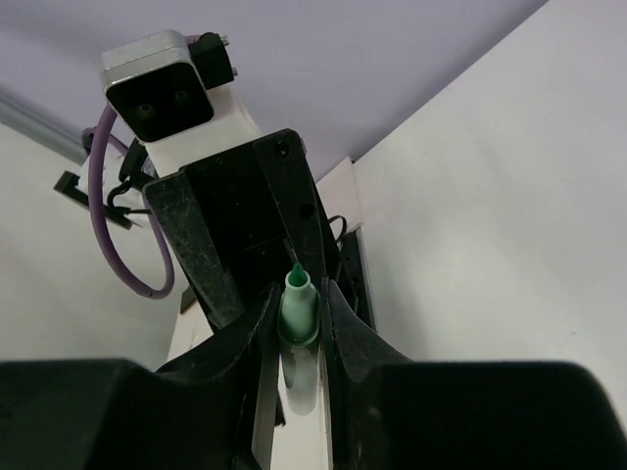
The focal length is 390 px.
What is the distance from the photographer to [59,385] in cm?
3.2

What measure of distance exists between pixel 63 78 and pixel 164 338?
67.2cm

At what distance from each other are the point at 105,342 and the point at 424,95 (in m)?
0.90

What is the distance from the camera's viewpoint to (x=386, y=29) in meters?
0.58

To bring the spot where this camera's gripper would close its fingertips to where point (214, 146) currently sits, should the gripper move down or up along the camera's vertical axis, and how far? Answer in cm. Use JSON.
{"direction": "up", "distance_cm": 6.6}

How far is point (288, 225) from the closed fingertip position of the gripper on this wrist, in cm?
4.3

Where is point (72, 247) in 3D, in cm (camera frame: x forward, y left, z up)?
(82.5, 52.1, -2.0)

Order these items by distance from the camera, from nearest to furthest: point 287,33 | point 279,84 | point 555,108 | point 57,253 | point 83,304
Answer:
point 555,108 < point 287,33 < point 279,84 < point 57,253 < point 83,304

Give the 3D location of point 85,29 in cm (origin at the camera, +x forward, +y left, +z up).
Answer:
(53.8, 32.3, 29.3)

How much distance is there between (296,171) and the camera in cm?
18.9

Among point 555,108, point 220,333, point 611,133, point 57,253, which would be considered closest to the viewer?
point 220,333

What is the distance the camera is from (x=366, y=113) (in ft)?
2.22

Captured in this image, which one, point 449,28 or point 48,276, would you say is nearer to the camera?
point 449,28

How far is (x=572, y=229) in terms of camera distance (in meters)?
0.35

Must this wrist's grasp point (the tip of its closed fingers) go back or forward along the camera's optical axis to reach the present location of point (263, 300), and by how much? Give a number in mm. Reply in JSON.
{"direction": "back", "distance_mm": 30}

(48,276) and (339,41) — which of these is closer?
(339,41)

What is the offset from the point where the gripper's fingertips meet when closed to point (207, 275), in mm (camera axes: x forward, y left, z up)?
(33, 46, 1)

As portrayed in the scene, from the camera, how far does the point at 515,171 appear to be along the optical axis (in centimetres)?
42.7

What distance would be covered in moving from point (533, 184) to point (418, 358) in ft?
0.72

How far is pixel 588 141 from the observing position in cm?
37.9

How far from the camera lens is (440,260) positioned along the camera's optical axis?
449mm

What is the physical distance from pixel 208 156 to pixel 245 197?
28 mm

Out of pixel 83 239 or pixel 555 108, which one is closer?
pixel 555 108

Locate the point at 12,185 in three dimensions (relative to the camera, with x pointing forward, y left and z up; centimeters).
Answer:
(69.0, 54.7, 9.4)

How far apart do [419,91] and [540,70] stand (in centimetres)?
20.7

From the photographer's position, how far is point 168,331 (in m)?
1.02

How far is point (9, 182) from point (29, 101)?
169 millimetres
